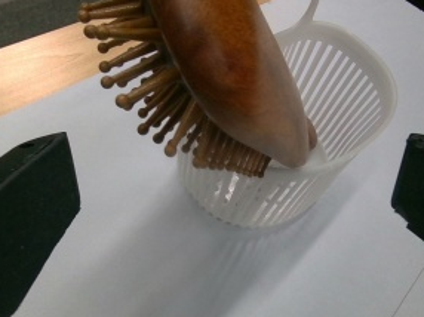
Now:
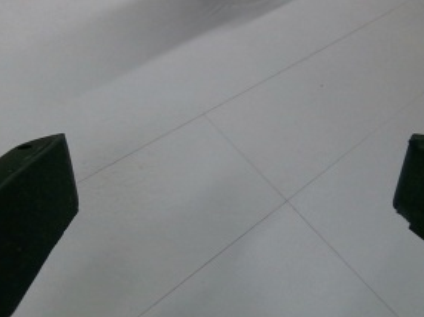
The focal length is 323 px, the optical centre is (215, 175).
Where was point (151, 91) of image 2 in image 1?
out of view
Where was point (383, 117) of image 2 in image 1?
out of view
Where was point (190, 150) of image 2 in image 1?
out of view
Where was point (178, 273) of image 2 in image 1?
out of view
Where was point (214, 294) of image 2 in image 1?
out of view
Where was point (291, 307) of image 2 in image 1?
out of view
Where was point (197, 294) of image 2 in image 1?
out of view
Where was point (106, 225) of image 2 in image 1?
out of view
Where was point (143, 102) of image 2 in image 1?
out of view
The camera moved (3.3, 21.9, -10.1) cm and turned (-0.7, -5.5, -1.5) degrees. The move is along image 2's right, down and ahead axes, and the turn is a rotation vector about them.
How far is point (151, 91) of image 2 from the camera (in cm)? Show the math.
Same point in image 1: out of view, so can't triangulate
Depth by eye ≈ 25.9 cm
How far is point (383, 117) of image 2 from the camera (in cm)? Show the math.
Same point in image 1: out of view, so can't triangulate
Depth by eye ≈ 26.8 cm
